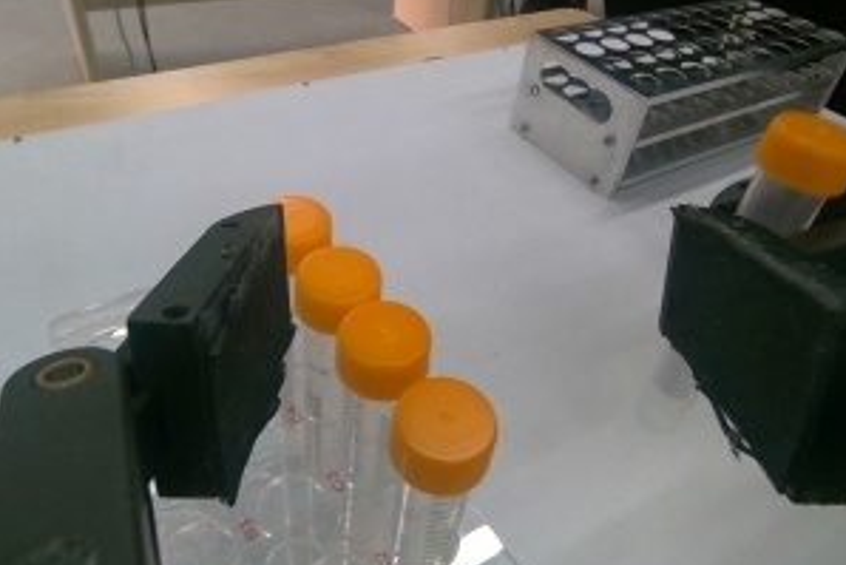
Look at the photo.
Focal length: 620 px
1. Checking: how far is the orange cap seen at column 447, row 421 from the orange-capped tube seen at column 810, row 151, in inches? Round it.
Approx. 4in.
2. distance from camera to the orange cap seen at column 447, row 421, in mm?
Approx. 119mm.
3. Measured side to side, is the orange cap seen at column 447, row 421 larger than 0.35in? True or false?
True.
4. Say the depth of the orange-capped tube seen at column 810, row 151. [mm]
Approx. 137mm.
